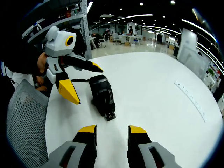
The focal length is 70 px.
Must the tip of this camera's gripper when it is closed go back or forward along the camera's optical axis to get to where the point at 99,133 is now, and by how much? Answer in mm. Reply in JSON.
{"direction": "forward", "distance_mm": 30}

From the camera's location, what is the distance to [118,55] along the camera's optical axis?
0.523 metres

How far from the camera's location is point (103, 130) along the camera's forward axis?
0.161 m

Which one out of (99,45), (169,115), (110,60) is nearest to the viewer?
(169,115)

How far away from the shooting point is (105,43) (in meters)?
3.806

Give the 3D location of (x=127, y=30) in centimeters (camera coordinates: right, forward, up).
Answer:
(105.3, 387.1, 410.6)

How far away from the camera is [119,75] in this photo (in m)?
0.320

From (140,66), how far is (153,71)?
0.077 meters

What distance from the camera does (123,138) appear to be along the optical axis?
0.470 ft

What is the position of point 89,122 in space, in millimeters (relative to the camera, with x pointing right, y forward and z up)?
(-63, 176, -88)

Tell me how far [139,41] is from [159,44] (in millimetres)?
1904

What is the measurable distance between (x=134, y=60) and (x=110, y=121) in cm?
42.3

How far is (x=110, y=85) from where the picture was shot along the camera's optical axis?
6.30 inches

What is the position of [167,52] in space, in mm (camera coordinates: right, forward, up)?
(3507, 3352, 2377)

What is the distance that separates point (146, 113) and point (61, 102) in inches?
11.39

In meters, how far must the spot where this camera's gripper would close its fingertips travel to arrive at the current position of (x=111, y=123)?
0.054

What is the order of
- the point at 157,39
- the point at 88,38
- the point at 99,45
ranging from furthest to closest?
the point at 157,39
the point at 99,45
the point at 88,38

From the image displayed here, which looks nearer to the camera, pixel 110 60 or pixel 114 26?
pixel 110 60

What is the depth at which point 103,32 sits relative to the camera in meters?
4.076

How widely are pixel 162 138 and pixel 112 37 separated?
474.5cm

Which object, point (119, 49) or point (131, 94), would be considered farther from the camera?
point (119, 49)

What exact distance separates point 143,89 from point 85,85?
0.745 feet

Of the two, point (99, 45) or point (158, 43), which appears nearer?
point (99, 45)

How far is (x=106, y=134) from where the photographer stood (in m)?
0.153

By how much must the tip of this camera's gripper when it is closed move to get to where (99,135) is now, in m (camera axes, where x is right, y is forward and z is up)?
(-0.036, 0.026, -0.048)

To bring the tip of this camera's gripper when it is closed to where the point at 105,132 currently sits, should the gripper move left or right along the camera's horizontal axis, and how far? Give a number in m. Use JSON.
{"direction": "left", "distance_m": 0.022}

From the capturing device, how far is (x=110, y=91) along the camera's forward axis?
0.505ft
